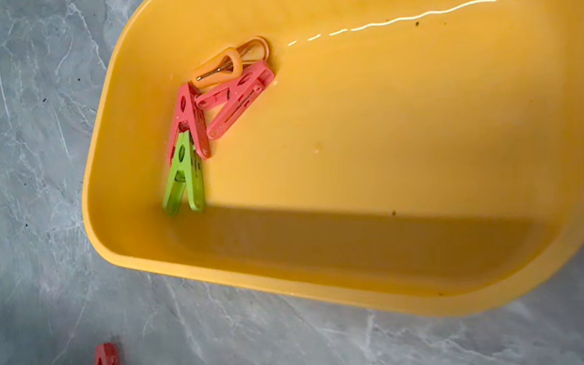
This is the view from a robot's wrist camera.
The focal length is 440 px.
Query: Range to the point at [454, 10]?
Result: Along the camera's viewing axis, the point at [454, 10] is 10.0 inches out.
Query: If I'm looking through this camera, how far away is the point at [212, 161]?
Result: The estimated depth of the point at [212, 161] from the camera is 11.7 inches.
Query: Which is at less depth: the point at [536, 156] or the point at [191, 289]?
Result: Looking at the point at [536, 156] and the point at [191, 289], the camera sits closer to the point at [536, 156].
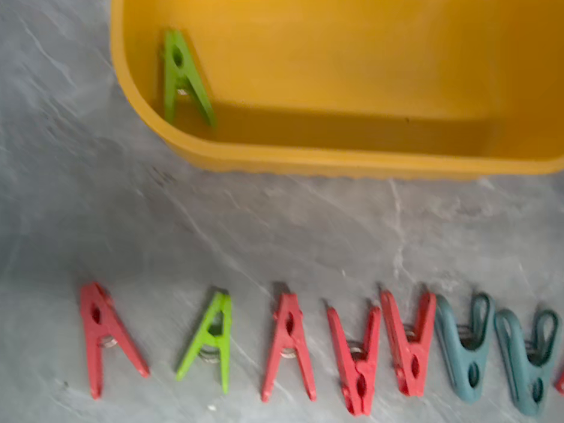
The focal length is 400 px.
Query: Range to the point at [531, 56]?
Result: Along the camera's viewing axis, the point at [531, 56] is 9.9 inches out.
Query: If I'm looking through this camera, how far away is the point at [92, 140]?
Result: The estimated depth of the point at [92, 140] from the camera is 8.8 inches.
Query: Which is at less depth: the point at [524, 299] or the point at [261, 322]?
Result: Looking at the point at [524, 299] and the point at [261, 322], the camera sits closer to the point at [261, 322].
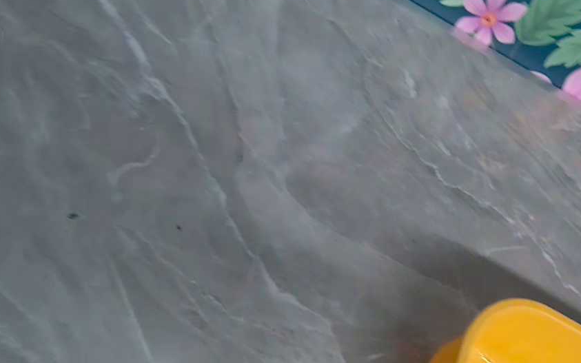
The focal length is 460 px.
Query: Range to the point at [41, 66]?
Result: Along the camera's viewing axis, the point at [41, 66] is 12.4 inches out.
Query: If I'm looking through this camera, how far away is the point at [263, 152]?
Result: The estimated depth of the point at [263, 152] from the camera is 12.7 inches.
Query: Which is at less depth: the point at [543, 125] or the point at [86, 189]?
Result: Looking at the point at [543, 125] and the point at [86, 189], the camera sits closer to the point at [86, 189].
